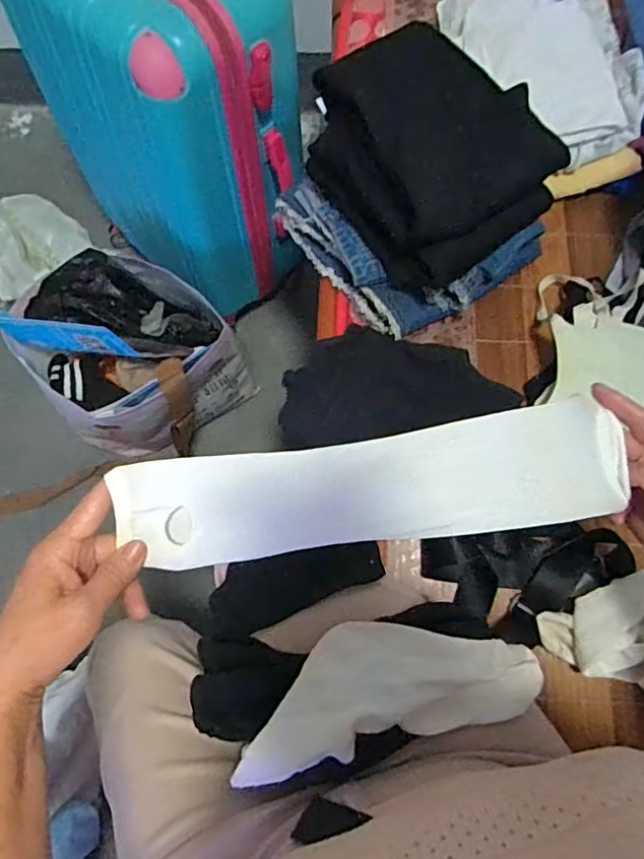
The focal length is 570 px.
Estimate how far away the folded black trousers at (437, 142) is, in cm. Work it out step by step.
Edges: (352, 51), (502, 246)
Actual size ≈ 27.0 cm
Size in pixels = sqrt((502 - 352)^2 + (246 - 51)^2) = 246 px
Distance = focal length * actual size / size in pixels = 570 * 27.0 / 246 = 62.6 cm
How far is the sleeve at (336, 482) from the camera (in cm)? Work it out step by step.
Edges: (114, 528), (626, 452)
Actual size ≈ 36.5 cm
Size in pixels = sqrt((626 - 114)^2 + (528 - 452)^2) = 518 px
Distance = focal length * actual size / size in pixels = 570 * 36.5 / 518 = 40.2 cm
